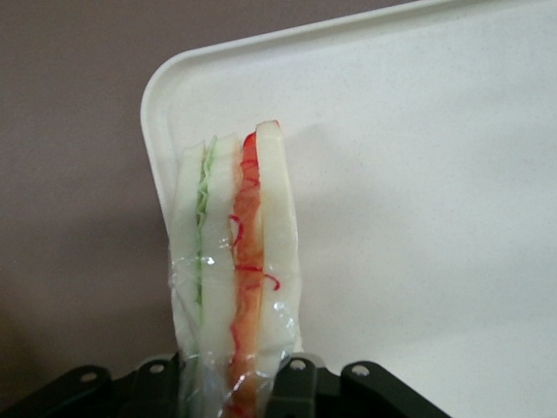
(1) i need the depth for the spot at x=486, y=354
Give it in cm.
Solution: 21.5
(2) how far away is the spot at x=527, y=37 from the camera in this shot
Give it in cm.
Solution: 18.9
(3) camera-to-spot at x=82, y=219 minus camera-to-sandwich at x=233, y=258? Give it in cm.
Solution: 9.1
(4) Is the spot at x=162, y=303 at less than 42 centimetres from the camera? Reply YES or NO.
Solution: YES
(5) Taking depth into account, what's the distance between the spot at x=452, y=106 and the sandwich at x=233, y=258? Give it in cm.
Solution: 14.5
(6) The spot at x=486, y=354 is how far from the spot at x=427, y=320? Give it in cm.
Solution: 4.1
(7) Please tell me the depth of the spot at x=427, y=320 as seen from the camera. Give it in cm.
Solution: 21.4
